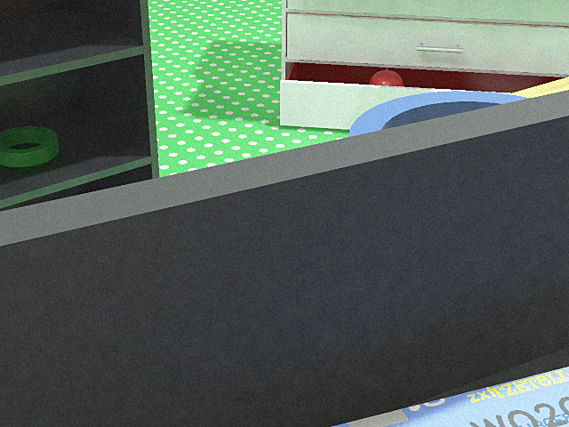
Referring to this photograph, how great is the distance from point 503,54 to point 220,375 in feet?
6.260

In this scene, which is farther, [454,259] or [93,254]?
[454,259]

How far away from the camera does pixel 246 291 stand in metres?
0.184

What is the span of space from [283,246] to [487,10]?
187.4 centimetres

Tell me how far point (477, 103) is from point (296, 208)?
18.6 cm

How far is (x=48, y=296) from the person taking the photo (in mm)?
162

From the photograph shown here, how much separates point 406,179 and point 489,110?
0.104 ft

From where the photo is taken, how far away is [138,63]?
4.555ft

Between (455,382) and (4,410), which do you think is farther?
(455,382)

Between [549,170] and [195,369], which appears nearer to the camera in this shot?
[195,369]

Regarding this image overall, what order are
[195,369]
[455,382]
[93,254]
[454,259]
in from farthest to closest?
1. [455,382]
2. [454,259]
3. [195,369]
4. [93,254]

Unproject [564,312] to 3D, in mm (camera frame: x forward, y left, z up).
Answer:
(239, -75, -26)

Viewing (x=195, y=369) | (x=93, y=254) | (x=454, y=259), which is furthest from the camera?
(x=454, y=259)

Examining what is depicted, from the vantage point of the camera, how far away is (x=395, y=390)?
220 mm

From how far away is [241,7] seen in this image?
9.374ft

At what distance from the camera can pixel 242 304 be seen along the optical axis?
185 mm

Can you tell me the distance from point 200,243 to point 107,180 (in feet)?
4.877

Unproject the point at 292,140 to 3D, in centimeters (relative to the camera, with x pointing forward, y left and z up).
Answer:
(197.8, -1.7, 16.0)

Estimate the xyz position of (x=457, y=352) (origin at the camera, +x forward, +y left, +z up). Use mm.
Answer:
(225, -44, -35)

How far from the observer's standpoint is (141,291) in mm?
171

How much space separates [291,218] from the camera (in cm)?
18.0

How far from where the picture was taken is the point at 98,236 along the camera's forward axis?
0.161 m

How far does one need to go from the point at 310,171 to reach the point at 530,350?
0.096 m
